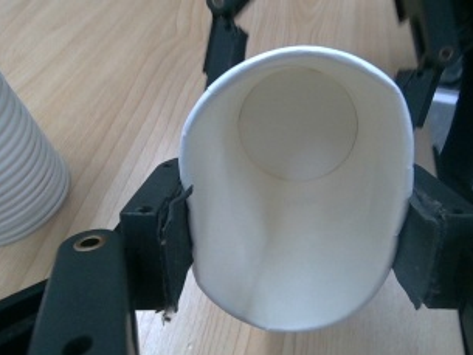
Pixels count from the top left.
(1) What's the white paper cup at <298, 143>'s width, in metres? Round it. Tell me briefly.
Solution: The breadth of the white paper cup at <298, 143> is about 0.06 meters.
(2) How much distance separates the camera from the white paper cup at <298, 143>, in metres? Round it. Tell me briefly.
Solution: From the lens, the white paper cup at <298, 143> is about 0.13 meters away.
